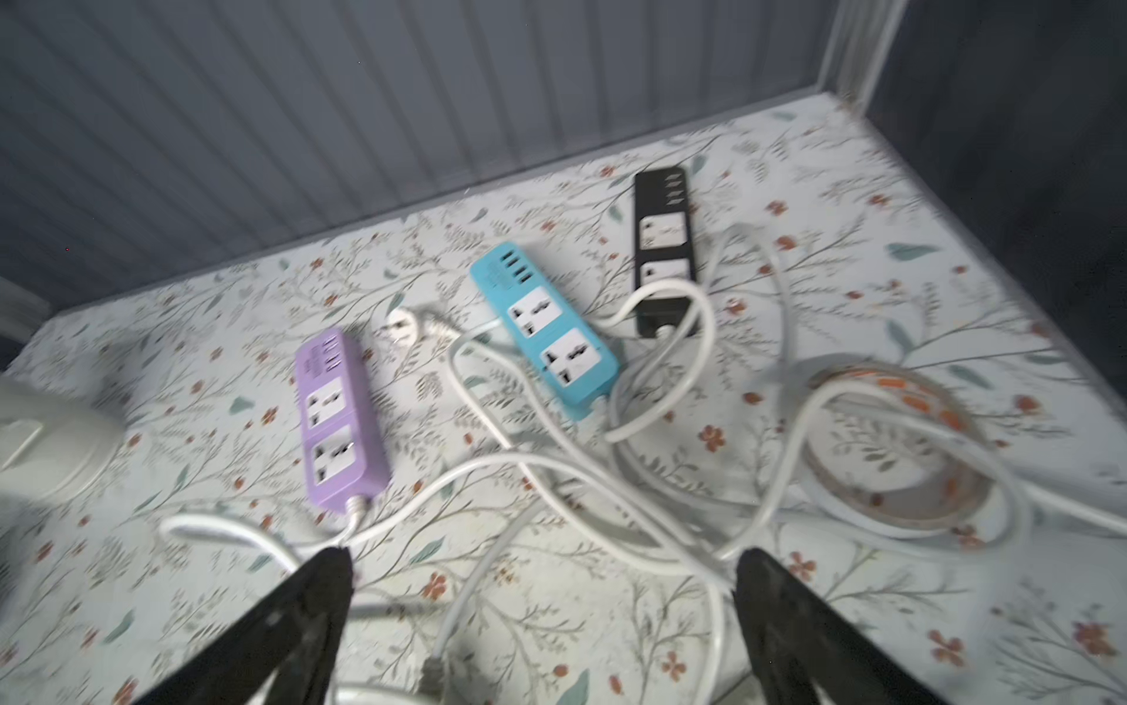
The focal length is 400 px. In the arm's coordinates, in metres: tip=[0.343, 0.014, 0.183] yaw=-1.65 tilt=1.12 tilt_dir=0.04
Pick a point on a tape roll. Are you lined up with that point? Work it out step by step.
Tape roll: pixel (897, 445)
Going straight down, the gripper lands at: (617, 627)
Offset right in the picture ~ 0.178 m
Offset up in the picture ~ 0.084 m
Picture right, in the arm's axes = (cos(yaw), sin(yaw)) = (cos(-1.65), sin(-1.65)) = (-0.079, -0.997)
Picture up, in the arm's axes = (-sin(yaw), cos(yaw)) = (0.997, -0.079)
Move = offset right * picture right + offset up * picture up = 0.178 * (-0.079, -0.997) + 0.084 * (0.997, -0.079) = (0.070, -0.184) m
Target = tip + move = (0.343, 0.014) + (0.070, -0.184) = (0.413, -0.170) m
Length of the move = sqrt(0.070**2 + (-0.184)**2) = 0.197 m
Lined up (within 0.02 m)? 0.197 >= 0.02, so no
